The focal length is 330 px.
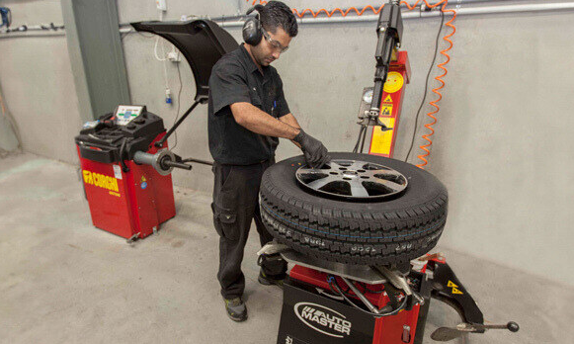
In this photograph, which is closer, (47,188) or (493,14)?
(493,14)

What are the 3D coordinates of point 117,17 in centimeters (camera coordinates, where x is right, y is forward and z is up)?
(-152, 298, 139)

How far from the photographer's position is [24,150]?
14.0 feet

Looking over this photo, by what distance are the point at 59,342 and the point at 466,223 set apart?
2.35 metres

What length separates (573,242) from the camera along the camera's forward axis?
1832mm

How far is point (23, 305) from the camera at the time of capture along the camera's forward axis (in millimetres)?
1753

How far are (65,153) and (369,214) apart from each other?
13.5ft

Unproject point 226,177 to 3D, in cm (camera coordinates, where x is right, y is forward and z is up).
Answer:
(-28, 154, -3)

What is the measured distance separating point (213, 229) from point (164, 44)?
65.2 inches

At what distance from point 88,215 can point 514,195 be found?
3101mm

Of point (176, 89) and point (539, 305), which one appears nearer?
point (539, 305)

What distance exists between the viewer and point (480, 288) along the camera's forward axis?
1.86 m

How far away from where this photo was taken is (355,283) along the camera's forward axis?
44.0 inches

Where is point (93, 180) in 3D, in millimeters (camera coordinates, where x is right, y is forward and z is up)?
(-1364, 2345, -60)

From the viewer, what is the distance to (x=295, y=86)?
2395 mm

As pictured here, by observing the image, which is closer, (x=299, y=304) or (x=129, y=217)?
(x=299, y=304)

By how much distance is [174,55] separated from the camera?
2785 mm

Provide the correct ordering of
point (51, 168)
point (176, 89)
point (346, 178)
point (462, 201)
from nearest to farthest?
point (346, 178), point (462, 201), point (176, 89), point (51, 168)

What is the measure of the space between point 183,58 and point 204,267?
1.75 meters

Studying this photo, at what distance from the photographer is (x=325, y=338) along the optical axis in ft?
3.89

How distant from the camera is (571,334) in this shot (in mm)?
1550

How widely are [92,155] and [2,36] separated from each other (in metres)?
2.79

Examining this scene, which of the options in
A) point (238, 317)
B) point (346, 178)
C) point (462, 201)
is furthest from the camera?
point (462, 201)
